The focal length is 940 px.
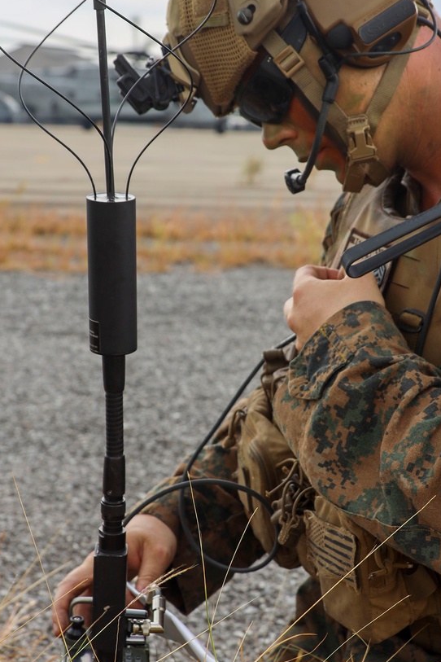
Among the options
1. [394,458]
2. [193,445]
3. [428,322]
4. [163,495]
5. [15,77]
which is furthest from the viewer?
[15,77]

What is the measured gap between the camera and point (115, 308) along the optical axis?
1768mm

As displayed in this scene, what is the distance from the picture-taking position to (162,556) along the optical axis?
2429 millimetres

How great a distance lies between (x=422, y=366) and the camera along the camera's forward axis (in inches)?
69.7

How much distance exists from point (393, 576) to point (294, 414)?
0.39m

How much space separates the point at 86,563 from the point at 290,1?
54.6 inches

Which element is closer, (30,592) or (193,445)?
(30,592)

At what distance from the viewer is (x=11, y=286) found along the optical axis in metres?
11.5

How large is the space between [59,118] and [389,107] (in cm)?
6502

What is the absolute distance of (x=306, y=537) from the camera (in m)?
2.16

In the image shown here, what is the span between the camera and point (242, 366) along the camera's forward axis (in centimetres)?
781

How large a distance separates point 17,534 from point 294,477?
9.46ft

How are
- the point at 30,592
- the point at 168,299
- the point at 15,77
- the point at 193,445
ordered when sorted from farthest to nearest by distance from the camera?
the point at 15,77 → the point at 168,299 → the point at 193,445 → the point at 30,592

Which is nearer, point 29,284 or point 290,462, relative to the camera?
point 290,462

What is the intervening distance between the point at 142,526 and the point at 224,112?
1070 millimetres

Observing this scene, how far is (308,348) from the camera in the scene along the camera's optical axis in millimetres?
1908

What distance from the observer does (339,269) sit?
86.0 inches

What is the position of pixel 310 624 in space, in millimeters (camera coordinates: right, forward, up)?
(237, 2464, -773)

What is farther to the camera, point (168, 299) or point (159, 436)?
point (168, 299)

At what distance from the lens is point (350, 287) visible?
193 centimetres

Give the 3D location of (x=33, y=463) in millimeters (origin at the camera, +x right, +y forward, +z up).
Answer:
(-1109, 5685, -792)

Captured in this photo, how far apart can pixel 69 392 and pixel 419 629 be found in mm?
5314

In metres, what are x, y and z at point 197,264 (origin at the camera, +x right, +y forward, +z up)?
(-0.31, 13.01, 0.91)
